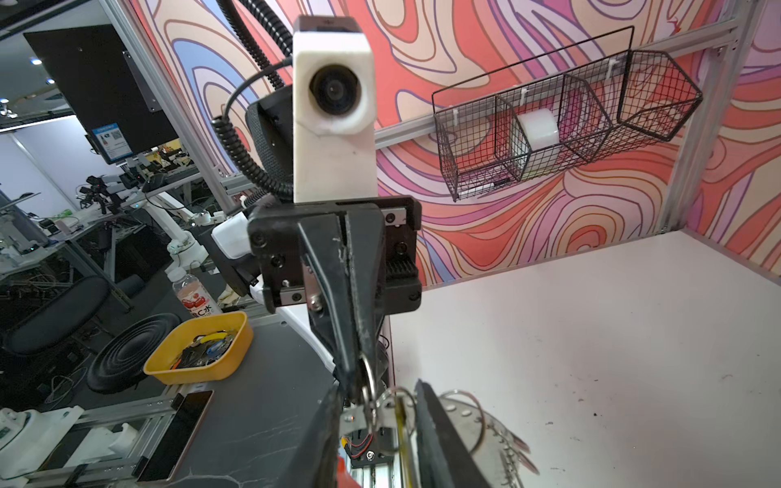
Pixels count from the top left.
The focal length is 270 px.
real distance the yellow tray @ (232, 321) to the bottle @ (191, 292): 15 cm
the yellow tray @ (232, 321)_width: 26 cm
